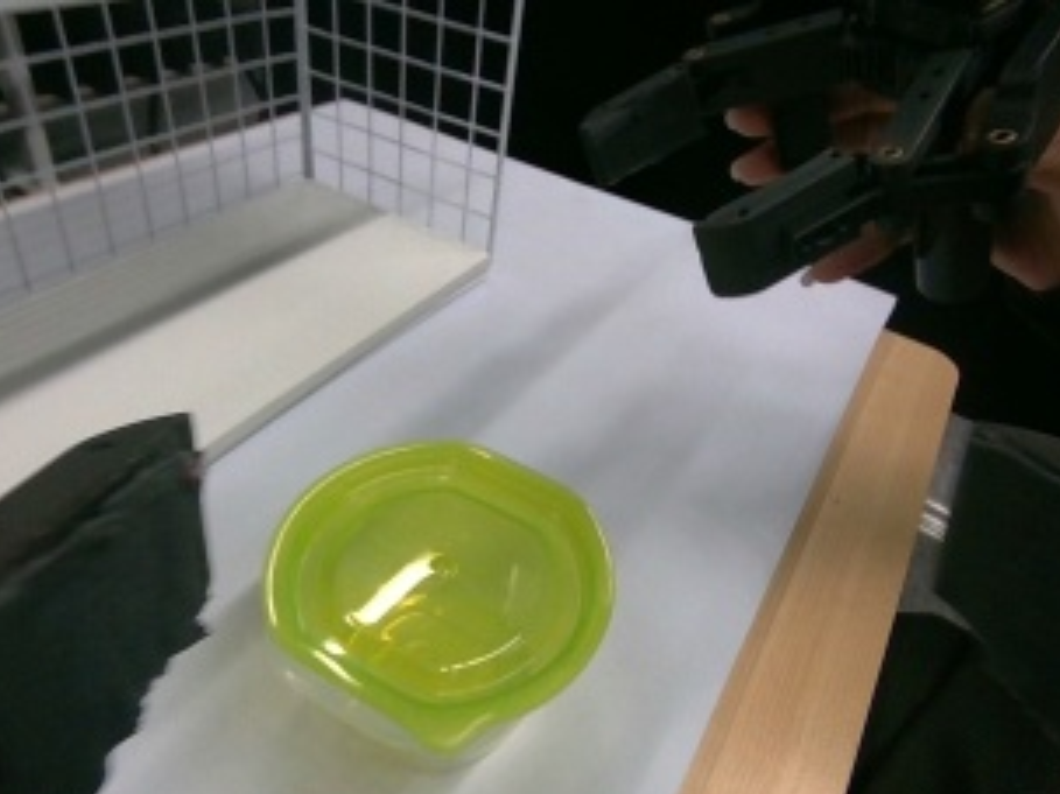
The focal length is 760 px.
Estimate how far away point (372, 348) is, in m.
0.404
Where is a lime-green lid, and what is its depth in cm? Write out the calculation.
Pixel: (442, 571)
Edge pixels: (310, 494), (575, 670)
Size in the image = sqrt((575 - 310)^2 + (670 - 494)^2) = 318 px
True size ≈ 9.9 cm
Distance from the camera = focal length * true size / size in the image = 760 * 9.9 / 318 = 23.7 cm
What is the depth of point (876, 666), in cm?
31.8
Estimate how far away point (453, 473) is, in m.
0.265
